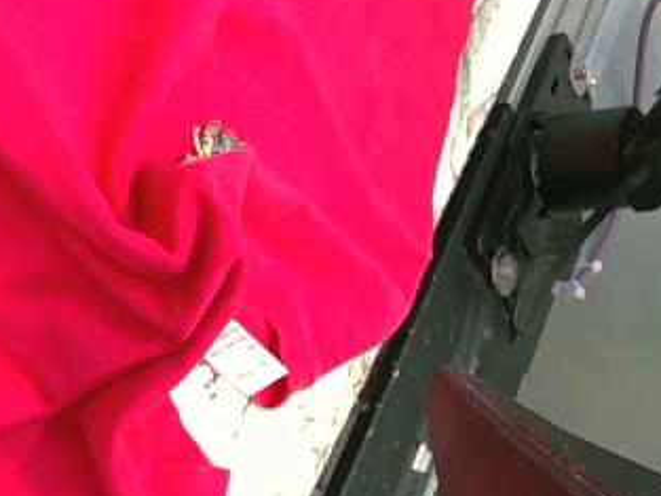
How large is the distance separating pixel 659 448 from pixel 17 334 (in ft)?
2.231

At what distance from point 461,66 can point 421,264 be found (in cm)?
13.2

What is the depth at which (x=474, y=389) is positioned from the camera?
0.133 meters

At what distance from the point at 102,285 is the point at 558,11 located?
0.465 metres

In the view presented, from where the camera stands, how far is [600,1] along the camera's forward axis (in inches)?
26.33

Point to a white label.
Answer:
(246,364)

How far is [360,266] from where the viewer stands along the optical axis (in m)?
0.374

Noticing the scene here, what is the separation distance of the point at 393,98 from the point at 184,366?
23.2cm

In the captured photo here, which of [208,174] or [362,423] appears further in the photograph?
[362,423]

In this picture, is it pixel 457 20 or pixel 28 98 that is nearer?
pixel 28 98

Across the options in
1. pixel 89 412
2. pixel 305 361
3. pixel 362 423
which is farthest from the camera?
pixel 362 423

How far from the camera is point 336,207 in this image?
386 millimetres

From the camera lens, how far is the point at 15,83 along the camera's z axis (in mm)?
220

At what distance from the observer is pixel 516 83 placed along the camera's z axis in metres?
0.553

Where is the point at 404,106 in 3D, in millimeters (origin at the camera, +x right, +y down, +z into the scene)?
(37, -72, 438)

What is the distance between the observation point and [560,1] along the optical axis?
61.0cm

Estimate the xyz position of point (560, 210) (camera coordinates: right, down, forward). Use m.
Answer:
(0.143, -0.023, 0.546)

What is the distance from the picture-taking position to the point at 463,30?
0.491 meters

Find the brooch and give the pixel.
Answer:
(214, 142)
